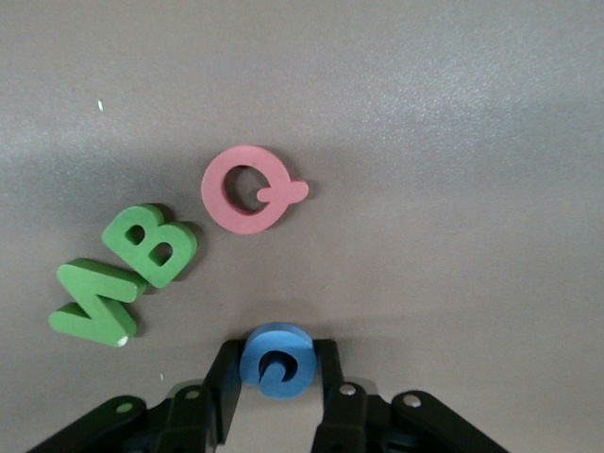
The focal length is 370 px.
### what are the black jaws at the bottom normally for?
gripping and picking up objects

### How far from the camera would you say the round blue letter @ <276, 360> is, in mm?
Approximately 148 millimeters.

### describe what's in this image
A black gripper is closed around a blue curled character above a plain grey-beige surface, with a pink letter and two green letters lying nearby.

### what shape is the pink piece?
It's a rounded ring with a short tail crossing one side, like a letter Q.

